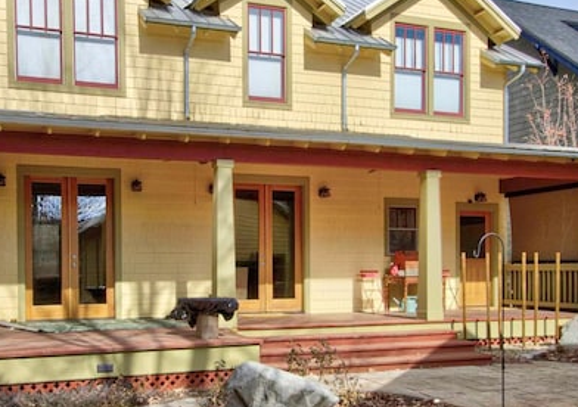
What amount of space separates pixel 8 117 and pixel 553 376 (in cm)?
783

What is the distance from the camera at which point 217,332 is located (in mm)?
8650

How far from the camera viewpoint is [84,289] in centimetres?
1017

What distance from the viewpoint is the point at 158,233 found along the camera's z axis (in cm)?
1059

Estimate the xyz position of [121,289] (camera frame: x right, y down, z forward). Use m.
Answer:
(-2.73, 1.41, 10.28)

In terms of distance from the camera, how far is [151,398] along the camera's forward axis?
741cm

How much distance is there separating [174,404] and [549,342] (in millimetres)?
7251

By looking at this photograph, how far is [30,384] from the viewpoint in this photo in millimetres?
7376

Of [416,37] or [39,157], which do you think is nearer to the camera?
[39,157]

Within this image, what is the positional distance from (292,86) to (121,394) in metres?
6.26

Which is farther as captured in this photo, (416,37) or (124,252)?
(416,37)

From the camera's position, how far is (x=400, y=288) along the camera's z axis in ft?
40.3

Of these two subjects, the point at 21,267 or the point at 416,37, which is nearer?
the point at 21,267

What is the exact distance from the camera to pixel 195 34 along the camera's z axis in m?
10.4

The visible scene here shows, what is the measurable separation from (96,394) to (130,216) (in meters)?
3.97

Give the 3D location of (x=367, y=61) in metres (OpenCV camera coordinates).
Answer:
(1.46, -2.65, 11.93)

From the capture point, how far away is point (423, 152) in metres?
10.5

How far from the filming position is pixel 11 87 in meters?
9.35

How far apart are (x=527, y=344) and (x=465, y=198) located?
123 inches

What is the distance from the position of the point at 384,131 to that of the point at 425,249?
255cm

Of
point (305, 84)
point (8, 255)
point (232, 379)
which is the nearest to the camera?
point (232, 379)

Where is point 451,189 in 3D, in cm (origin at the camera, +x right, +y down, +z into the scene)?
(322, -29, 1296)

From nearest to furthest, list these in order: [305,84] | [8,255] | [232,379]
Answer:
[232,379] < [8,255] < [305,84]
